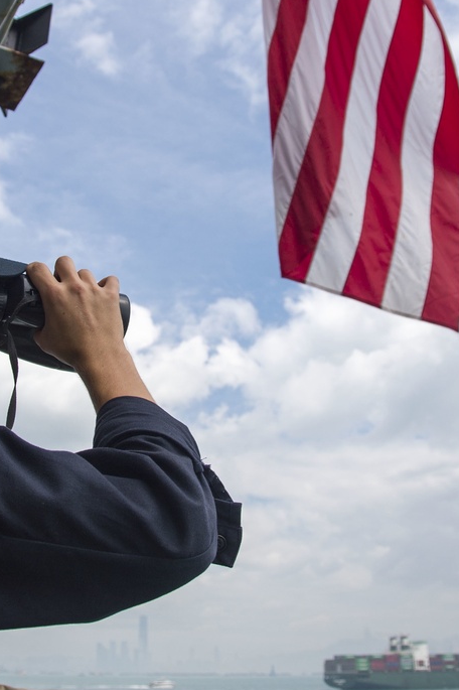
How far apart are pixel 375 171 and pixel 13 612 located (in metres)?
4.30

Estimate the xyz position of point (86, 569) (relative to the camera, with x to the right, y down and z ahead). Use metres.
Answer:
(-0.18, 0.28, 1.06)

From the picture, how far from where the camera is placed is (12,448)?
1.07 metres

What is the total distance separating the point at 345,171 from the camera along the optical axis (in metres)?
4.88

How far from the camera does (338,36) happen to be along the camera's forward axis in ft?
16.3

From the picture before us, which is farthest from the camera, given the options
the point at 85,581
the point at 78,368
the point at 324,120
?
the point at 324,120

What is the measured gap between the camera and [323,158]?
4859mm

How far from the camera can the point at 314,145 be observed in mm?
4860

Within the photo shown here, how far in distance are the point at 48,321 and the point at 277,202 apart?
3.58 meters

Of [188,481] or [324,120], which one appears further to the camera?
[324,120]

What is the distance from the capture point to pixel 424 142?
508cm

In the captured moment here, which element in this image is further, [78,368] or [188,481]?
[78,368]

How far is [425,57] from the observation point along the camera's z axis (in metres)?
5.04

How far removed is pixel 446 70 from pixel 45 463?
4676 millimetres

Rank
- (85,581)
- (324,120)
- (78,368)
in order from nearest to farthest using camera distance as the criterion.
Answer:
(85,581) < (78,368) < (324,120)

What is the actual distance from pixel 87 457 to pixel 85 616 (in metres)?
0.20

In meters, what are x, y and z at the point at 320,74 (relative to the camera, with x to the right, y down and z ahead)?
(0.54, -1.62, 4.94)

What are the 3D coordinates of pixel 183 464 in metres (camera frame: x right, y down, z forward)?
(-0.06, 0.16, 1.13)

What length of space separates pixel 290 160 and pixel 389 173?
623 mm

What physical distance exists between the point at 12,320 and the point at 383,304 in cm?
360

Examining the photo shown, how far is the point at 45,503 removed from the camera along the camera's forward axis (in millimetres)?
1040

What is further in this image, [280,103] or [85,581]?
[280,103]

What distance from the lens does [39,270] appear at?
138 centimetres
